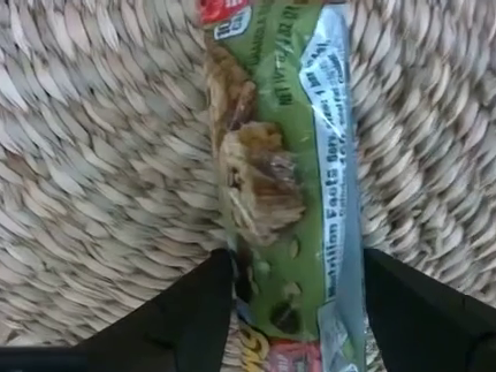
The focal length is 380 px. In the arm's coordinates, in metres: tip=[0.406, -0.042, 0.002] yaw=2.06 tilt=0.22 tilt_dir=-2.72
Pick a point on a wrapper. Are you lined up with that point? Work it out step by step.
Wrapper: pixel (277, 40)
Going straight down, the gripper lands at: (305, 267)
Gap right in the picture ~ -0.009 m
Gap up in the picture ~ 0.056 m
Picture right, in the arm's axes = (cos(yaw), sin(yaw)) = (cos(2.06), sin(2.06)) = (-0.470, 0.883)
Picture up, in the arm's axes = (-sin(yaw), cos(yaw)) = (-0.883, -0.470)
Move = gap right * picture right + gap up * picture up = -0.009 * (-0.470, 0.883) + 0.056 * (-0.883, -0.470) = (-0.045, -0.034) m
New position = tip + move = (0.406, -0.042) + (-0.045, -0.034) = (0.361, -0.076) m
Distance to move = sqrt((-0.045)**2 + (-0.034)**2) = 0.056 m
Lined up (within 0.02 m)? 0.056 >= 0.02, so no
